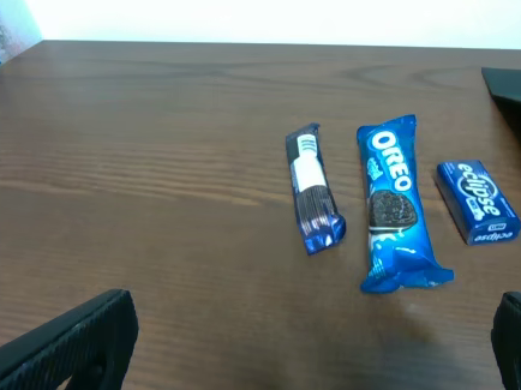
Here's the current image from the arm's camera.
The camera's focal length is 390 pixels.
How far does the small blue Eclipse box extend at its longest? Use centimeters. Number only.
7.9
